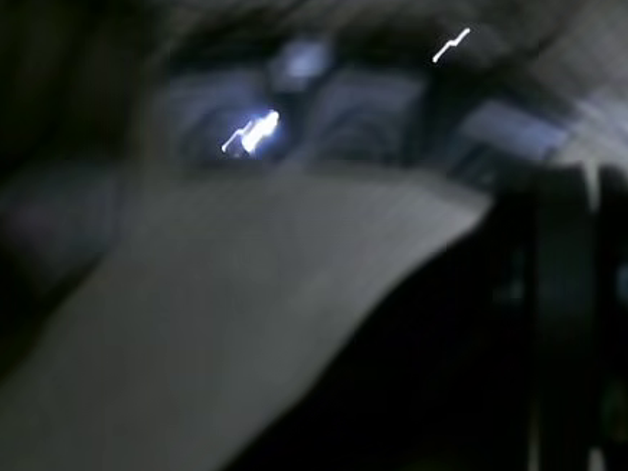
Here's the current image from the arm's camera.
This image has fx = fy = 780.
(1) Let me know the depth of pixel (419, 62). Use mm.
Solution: Somewhere near 733 mm.
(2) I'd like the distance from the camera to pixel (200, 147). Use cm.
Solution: I'd say 82.5 cm.
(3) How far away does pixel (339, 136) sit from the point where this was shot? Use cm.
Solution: I'd estimate 76.3 cm.
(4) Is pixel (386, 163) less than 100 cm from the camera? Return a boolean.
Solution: true
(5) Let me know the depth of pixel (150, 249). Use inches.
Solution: About 34.7 in from the camera.
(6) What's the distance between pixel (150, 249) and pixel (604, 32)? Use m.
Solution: Around 0.506 m.
